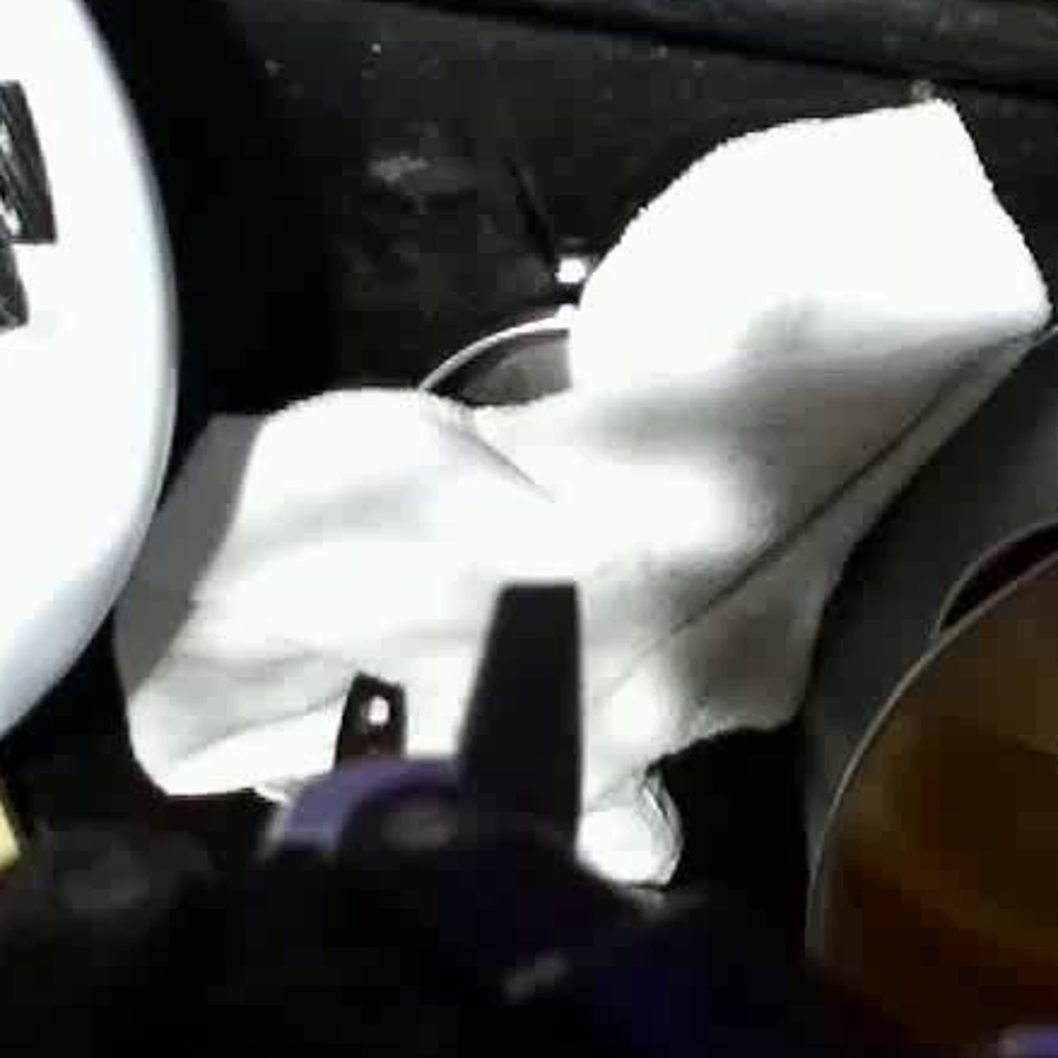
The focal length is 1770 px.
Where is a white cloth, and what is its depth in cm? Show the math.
Position in the image: (810, 304)
Endpoints: (176, 791), (1042, 321)
Size in the image = sqrt((1042 - 176)**2 + (791 - 321)**2) = 985 px
Actual size ~ 27.4 cm
Distance from the camera = focal length * actual size / size in the image = 1770 * 27.4 / 985 = 49.2 cm
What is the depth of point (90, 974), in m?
0.10
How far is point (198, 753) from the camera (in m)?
0.49
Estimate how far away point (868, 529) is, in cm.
45.2
